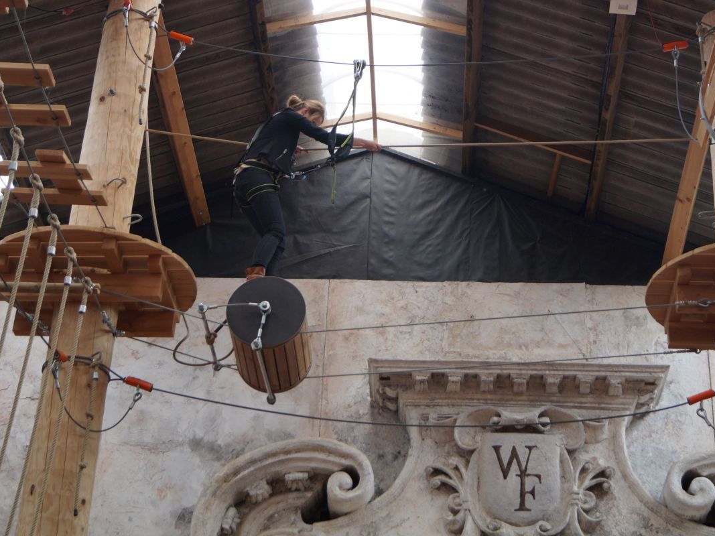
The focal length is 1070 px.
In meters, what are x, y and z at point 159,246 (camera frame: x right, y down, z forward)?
(-1.32, -0.14, 7.17)

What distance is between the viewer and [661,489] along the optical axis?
8923mm

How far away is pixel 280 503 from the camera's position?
8988mm

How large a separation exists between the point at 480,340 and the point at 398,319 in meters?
0.81

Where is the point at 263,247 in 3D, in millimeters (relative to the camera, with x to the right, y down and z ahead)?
(-738, -161, 8460)

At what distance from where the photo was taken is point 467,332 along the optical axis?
33.0ft

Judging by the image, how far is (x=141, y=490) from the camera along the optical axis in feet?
29.7

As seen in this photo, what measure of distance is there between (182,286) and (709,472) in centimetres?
457

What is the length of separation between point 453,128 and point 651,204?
2.32 meters

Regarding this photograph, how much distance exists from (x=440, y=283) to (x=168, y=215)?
3.04 m

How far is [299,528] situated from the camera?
8762 mm

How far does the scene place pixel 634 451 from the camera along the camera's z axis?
9150 millimetres

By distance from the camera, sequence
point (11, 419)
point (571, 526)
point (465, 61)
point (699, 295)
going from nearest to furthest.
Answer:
point (11, 419) < point (699, 295) < point (571, 526) < point (465, 61)

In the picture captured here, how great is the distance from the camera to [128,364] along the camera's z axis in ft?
32.5

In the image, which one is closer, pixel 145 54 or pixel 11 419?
pixel 11 419

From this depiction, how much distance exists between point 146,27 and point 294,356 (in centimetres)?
305

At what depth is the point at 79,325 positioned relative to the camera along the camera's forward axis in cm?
676

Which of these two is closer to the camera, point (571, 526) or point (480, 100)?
point (571, 526)

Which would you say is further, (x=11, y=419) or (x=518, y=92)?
(x=518, y=92)

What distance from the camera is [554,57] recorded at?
397 inches

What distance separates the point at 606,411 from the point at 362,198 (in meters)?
3.67

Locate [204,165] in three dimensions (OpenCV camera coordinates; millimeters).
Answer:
(-1638, -1099, 11509)

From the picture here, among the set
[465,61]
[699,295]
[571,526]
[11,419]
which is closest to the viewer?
[11,419]
